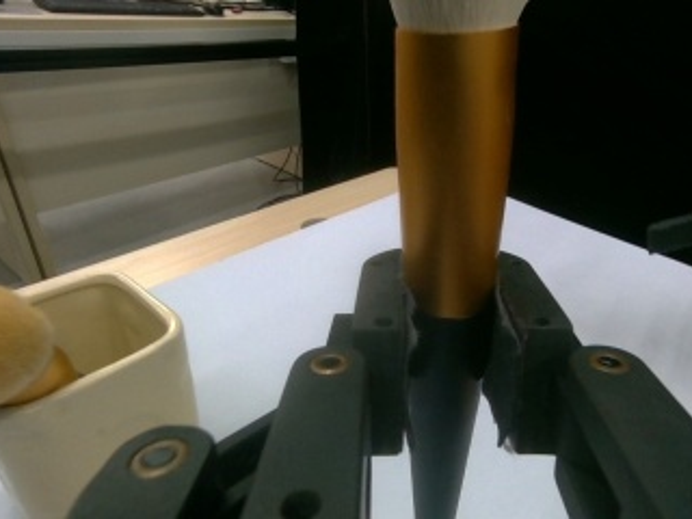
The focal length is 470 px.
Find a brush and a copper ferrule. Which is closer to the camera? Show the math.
Brush: pixel (5, 366), depth: about 14.4 cm
Copper ferrule: pixel (453, 68), depth: about 6.8 cm
Depths: 6.8 < 14.4
Closer: copper ferrule
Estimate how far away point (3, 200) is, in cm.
120.3
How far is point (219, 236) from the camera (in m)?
0.539
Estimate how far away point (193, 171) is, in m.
1.663
